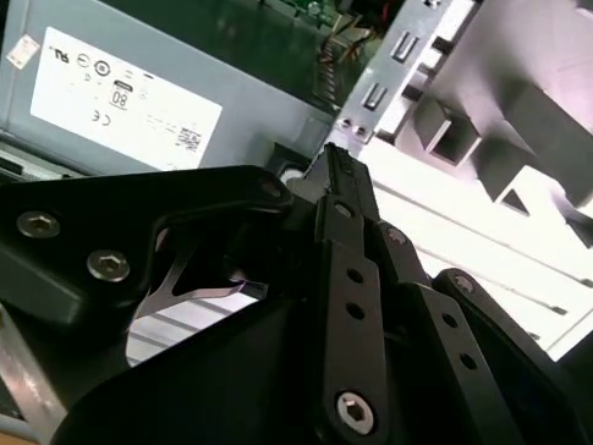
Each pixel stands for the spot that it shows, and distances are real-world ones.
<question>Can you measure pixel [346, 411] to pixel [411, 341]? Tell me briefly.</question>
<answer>Approximately 0.033 metres.</answer>
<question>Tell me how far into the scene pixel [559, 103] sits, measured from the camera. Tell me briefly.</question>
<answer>0.353 metres from the camera.</answer>
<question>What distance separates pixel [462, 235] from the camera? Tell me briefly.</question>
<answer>Its depth is about 0.430 metres.</answer>
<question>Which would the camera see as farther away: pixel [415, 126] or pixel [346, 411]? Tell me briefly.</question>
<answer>Farther: pixel [415, 126]</answer>
